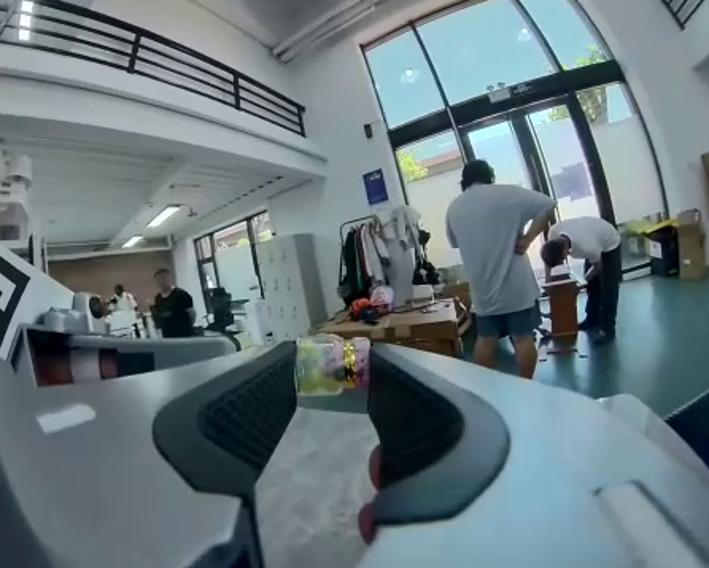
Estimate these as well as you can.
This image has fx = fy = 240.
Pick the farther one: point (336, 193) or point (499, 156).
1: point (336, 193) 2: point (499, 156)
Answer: 1: point (336, 193)
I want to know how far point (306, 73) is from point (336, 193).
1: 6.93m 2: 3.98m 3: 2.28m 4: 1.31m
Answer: 3: 2.28m
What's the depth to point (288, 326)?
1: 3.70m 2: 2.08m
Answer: 1: 3.70m
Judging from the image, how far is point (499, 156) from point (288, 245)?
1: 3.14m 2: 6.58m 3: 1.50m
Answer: 1: 3.14m
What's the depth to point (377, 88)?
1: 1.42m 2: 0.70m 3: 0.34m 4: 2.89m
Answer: 4: 2.89m
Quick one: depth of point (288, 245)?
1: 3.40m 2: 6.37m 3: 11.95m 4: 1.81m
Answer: 1: 3.40m
